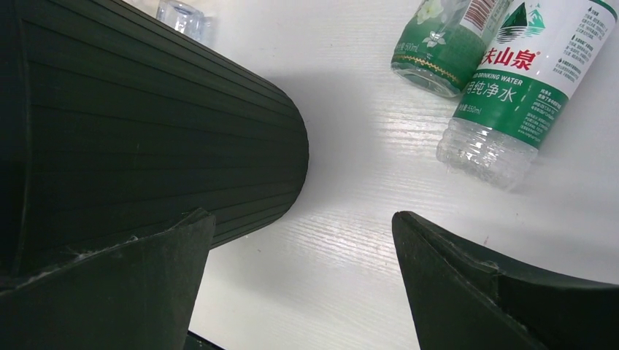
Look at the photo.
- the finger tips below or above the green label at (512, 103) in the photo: below
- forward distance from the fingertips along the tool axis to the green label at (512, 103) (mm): 84
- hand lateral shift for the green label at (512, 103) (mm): 137 to the right
